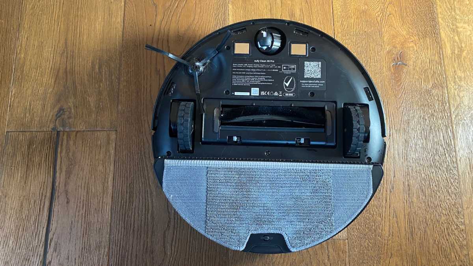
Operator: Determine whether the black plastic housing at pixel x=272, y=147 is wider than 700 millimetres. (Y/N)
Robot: N
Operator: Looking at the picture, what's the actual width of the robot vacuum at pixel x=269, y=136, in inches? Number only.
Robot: 14.0
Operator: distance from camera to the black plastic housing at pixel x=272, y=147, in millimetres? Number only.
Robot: 662
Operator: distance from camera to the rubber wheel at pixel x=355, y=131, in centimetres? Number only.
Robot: 62.6
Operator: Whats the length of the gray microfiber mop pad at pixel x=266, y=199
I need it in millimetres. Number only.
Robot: 292
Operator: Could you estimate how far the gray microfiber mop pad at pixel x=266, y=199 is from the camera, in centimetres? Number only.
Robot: 63.0
